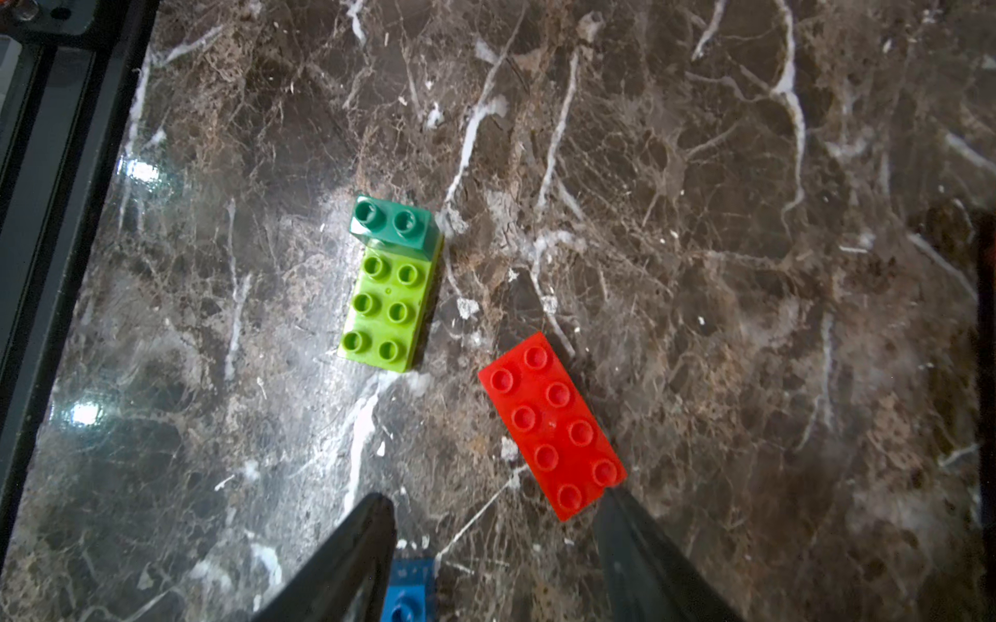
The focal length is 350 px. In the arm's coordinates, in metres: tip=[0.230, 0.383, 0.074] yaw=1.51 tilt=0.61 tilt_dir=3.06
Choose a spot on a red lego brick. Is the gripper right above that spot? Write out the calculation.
Red lego brick: pixel (555, 430)
Where the gripper would land: (496, 451)
Error right in the picture ≈ 0.022 m
Error up in the picture ≈ 0.012 m
Picture right, in the arm's axes = (cos(yaw), sin(yaw)) = (cos(1.51), sin(1.51)) = (0.061, 0.998)
Picture up, in the arm's axes = (-sin(yaw), cos(yaw)) = (-0.998, 0.061)
Move = error right × picture right + error up × picture up = 0.022 × (0.061, 0.998) + 0.012 × (-0.998, 0.061) = (-0.011, 0.023) m
New position = tip + move = (0.230, 0.383) + (-0.011, 0.023) = (0.219, 0.406) m
Distance to move = √((-0.011)² + 0.023²) = 0.025 m
Lined up (within 0.02 m)? 0.025 ≥ 0.02, so no
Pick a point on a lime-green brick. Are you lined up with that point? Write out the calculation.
Lime-green brick: pixel (389, 301)
Where the gripper would land: (496, 451)
Error right in the picture ≈ -0.050 m
Error up in the picture ≈ 0.063 m
Picture right, in the arm's axes = (cos(yaw), sin(yaw)) = (cos(1.51), sin(1.51)) = (0.061, 0.998)
Picture up, in the arm's axes = (-sin(yaw), cos(yaw)) = (-0.998, 0.061)
Move = error right × picture right + error up × picture up = -0.050 × (0.061, 0.998) + 0.063 × (-0.998, 0.061) = (-0.066, -0.046) m
New position = tip + move = (0.230, 0.383) + (-0.066, -0.046) = (0.164, 0.337) m
Distance to move = √((-0.066)² + (-0.046)²) = 0.080 m
Lined up (within 0.02 m)? 0.080 ≥ 0.02, so no
